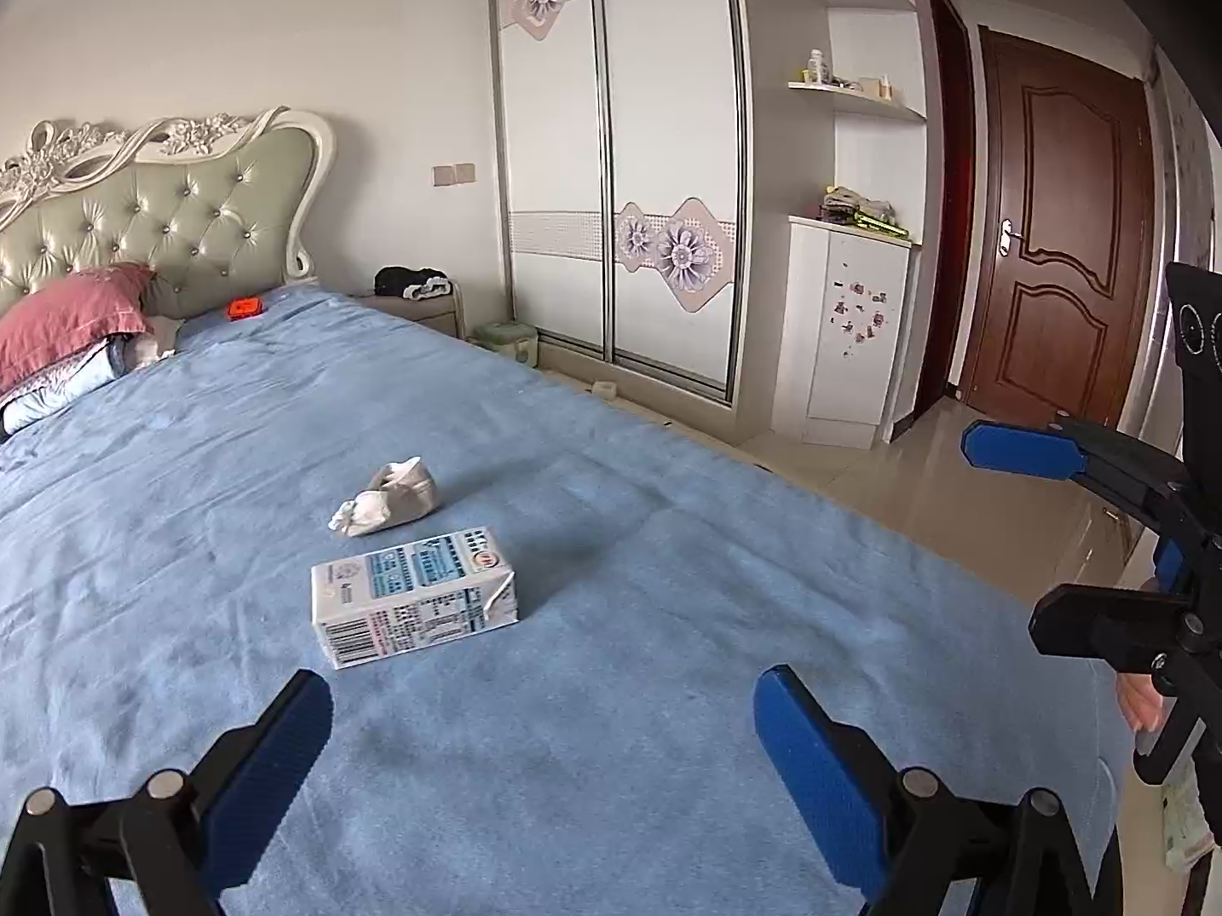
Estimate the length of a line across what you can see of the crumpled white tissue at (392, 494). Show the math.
True span ≈ 8.1 cm
Edge pixels: (332, 515), (435, 481)
Span in pixels = √((435 - 332)² + (515 - 481)²) = 108 px
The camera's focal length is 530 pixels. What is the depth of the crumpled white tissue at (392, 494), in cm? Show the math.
Depth = focal length × true span / span in pixels = 530 × 8.1 / 108 = 39.8 cm
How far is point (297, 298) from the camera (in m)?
1.308
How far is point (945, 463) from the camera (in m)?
1.493
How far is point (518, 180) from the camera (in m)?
1.845
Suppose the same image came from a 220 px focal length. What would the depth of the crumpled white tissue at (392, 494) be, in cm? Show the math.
Depth = focal length × true span / span in pixels = 220 × 8.1 / 108 = 16.5 cm
